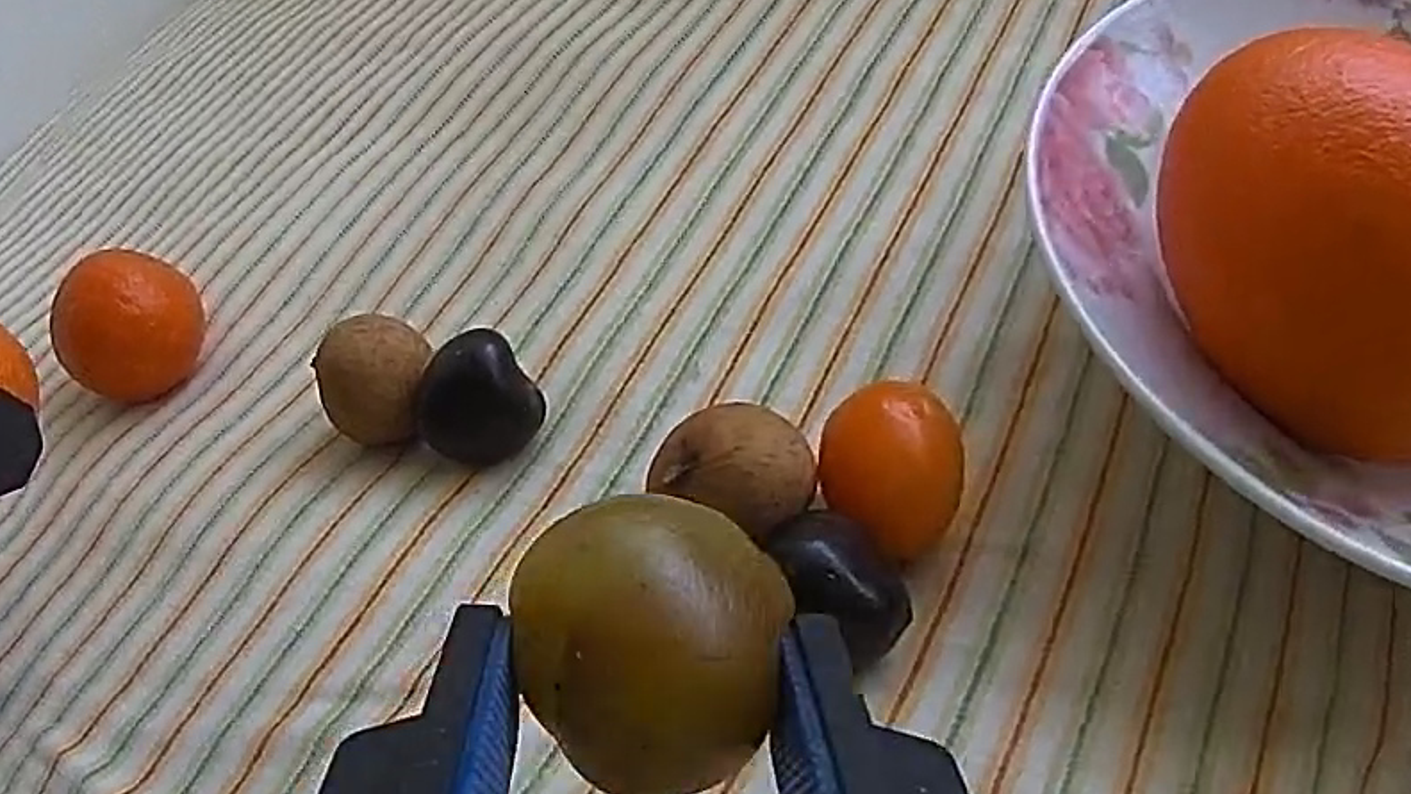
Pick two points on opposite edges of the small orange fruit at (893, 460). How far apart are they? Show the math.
Physical size ≈ 2.5 cm
Edges: (832, 410), (953, 510)
Size in the image = sqrt((953 - 832)^2 + (510 - 410)^2) = 157 px
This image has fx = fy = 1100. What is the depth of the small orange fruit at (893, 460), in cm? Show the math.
Distance from the camera = focal length * physical size / size in the image = 1100 * 2.5 / 157 = 17.5 cm
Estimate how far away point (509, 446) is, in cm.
20.9
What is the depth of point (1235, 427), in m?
0.146
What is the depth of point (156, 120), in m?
0.364
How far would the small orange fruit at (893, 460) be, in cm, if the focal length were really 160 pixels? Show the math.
Distance from the camera = focal length * physical size / size in the image = 160 * 2.5 / 157 = 2.5 cm
